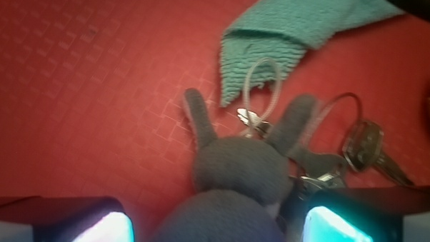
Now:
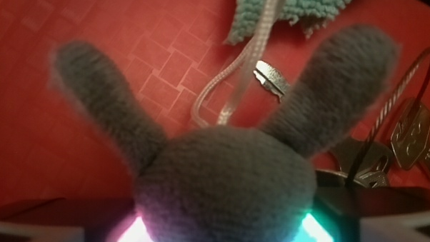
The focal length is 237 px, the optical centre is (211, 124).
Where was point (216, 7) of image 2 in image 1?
[212, 78]
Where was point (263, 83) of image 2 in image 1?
[246, 122]
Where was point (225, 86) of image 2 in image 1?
[222, 128]
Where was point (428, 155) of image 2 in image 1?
[381, 160]
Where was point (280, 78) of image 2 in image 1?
[257, 118]
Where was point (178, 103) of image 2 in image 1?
[193, 141]
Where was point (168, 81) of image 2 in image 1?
[186, 128]
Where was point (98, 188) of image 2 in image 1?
[149, 197]
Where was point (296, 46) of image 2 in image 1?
[267, 96]
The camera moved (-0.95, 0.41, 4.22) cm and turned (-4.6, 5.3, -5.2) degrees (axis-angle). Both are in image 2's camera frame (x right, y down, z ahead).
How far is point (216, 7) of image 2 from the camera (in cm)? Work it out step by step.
Match in image 1: (212, 78)
Lens distortion: small
With the camera's turn undone = (212, 78) rotated by (4.6, -5.3, 5.2) degrees = (195, 57)
Parallax in y = 57 - 7 = 50 px
Pixels from centre = 57 - 124 = -67 px
Depth = (focal length × move down - pixels from centre × move ahead) / parallax = (237 × 0.41 - (-67) × 4.22) / 50 = (97.17 - (-282.74)) / 50 = 379.91 / 50 = 7.6 cm
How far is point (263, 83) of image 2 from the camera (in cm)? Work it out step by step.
Match in image 1: (246, 122)
Lens distortion: small
With the camera's turn undone = (246, 122) rotated by (4.6, -5.3, 5.2) degrees = (225, 105)
Parallax in x = 225 - 263 = -38 px
Pixels from centre = 225 - 211 = 14 px
Depth = (focal length × move right - pixels from centre × move ahead) / parallax = (237 × (-0.95) - 14 × 4.22) / (-38) = (-225.15 - 59.08) / (-38) = -284.23 / (-38) = 7.5 cm
